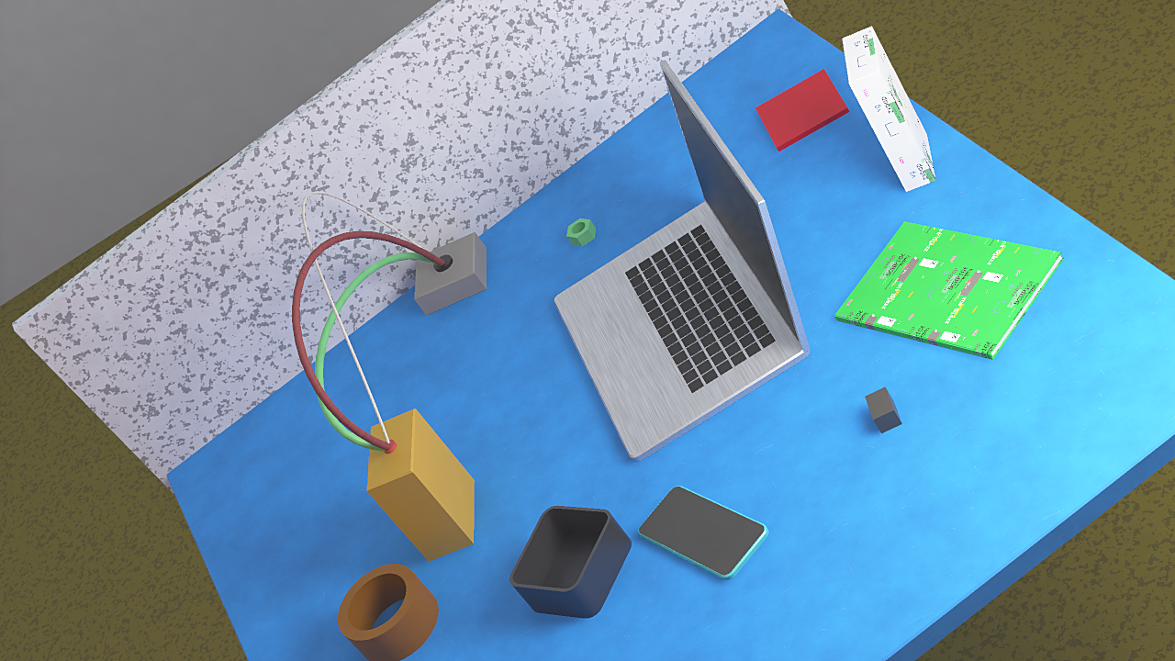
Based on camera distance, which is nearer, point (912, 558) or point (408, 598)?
point (912, 558)

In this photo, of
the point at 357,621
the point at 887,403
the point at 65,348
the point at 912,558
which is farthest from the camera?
the point at 65,348

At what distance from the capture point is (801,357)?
2207 millimetres

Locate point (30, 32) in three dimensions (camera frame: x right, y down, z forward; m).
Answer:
(-1.252, -0.670, 4.475)

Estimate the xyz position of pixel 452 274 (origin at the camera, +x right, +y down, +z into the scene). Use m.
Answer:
(-0.176, -0.072, 2.591)

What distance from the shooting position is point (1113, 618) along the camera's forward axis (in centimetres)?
268.8

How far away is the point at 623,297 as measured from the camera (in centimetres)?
242.2

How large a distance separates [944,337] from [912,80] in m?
1.67

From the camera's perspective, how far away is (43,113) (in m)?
4.59

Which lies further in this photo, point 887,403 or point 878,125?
point 878,125

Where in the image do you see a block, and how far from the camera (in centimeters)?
[883,409], 206.6 centimeters

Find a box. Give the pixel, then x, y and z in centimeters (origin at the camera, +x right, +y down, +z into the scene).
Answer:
(888,108), at (33.8, -24.9, 223.9)

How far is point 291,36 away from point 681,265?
8.063 feet

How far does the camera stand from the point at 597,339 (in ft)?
7.85

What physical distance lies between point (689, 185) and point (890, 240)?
0.36m

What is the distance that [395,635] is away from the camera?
7.130 feet

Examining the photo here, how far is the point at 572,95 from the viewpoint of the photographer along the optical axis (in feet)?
8.67

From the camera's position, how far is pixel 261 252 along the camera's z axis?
8.414 ft

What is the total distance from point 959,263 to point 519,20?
0.70 metres
